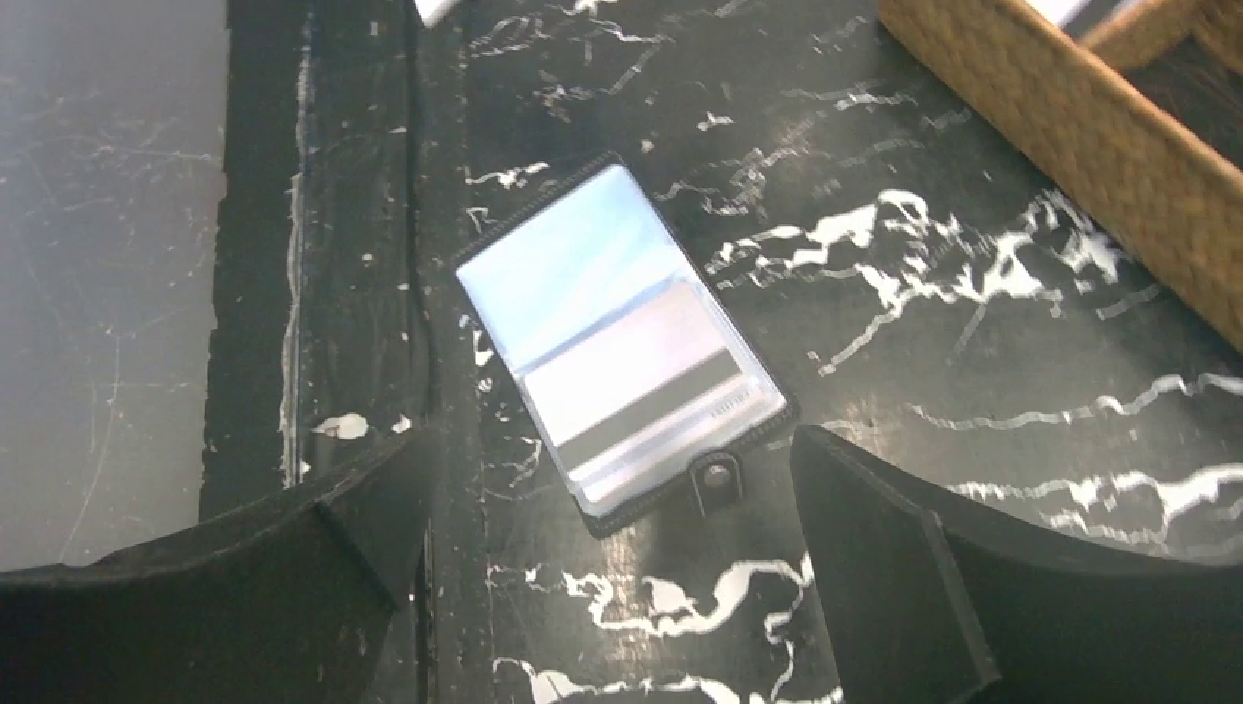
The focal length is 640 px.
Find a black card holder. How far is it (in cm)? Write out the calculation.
Location: (566, 277)
Endpoints: (523, 401), (706, 284)
Size in pixels = sqrt((706 - 523)^2 + (401 - 284)^2) = 217 px
True size: about 9.7 cm
Depth = focal length * true size / size in pixels = 640 * 9.7 / 217 = 28.6 cm
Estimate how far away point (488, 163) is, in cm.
33.5
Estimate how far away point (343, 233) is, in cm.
34.7
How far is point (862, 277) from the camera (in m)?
0.277
